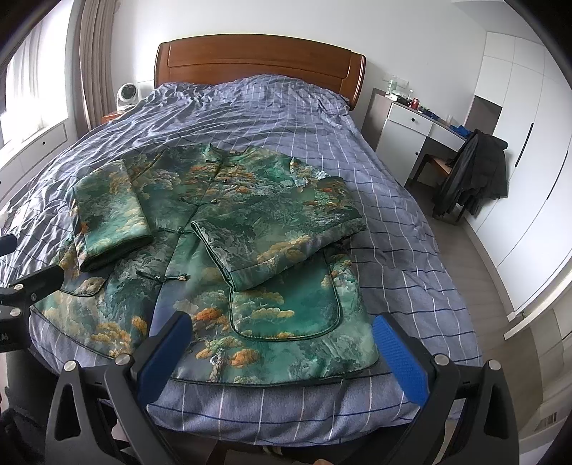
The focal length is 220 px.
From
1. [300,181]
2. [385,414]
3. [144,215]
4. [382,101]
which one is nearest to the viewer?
[385,414]

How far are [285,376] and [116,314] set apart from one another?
0.23 metres

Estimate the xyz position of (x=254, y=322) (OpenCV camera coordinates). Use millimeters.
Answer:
(-31, 89, 250)

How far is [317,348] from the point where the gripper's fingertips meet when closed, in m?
0.14

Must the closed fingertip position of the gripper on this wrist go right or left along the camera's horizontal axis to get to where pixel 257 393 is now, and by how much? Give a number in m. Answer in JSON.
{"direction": "left", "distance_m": 0.029}

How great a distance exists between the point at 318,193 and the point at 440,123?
222.3cm

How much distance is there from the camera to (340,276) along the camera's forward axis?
306 millimetres

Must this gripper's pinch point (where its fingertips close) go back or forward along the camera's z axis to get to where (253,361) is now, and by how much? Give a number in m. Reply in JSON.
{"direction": "forward", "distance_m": 0.090}

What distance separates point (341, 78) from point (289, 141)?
4.608 ft

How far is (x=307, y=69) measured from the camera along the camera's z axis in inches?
56.91

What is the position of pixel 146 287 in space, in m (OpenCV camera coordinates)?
(-0.183, 0.056, 0.258)

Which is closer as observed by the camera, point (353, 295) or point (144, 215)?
point (353, 295)

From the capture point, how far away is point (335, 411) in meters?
0.22

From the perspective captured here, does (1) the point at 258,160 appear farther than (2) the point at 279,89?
No

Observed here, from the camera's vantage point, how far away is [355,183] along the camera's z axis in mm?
598

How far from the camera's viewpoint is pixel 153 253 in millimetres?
299

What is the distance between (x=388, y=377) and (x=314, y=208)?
303 millimetres

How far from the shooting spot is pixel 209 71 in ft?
4.56

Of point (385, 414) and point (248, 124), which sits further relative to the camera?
point (248, 124)

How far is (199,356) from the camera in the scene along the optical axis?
21.7 cm

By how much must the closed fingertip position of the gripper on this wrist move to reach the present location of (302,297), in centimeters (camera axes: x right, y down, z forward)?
(2.8, 3.0, 15.6)

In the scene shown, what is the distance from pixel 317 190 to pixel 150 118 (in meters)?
1.07

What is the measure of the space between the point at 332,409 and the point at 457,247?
7.222 feet

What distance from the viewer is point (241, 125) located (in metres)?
0.88

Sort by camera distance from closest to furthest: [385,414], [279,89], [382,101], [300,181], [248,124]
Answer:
1. [385,414]
2. [300,181]
3. [248,124]
4. [279,89]
5. [382,101]

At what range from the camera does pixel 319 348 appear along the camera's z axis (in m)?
0.23

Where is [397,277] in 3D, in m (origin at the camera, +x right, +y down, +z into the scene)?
(0.223, 0.058, 0.378)
